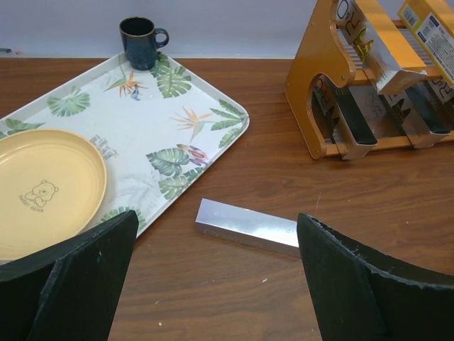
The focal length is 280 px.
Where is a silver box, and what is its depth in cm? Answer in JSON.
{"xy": [221, 220], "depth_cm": 38.4}
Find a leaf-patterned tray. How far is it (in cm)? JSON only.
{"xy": [159, 124], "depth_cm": 49.6}
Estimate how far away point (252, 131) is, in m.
0.524
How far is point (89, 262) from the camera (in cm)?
9.7
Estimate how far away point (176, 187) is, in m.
0.439
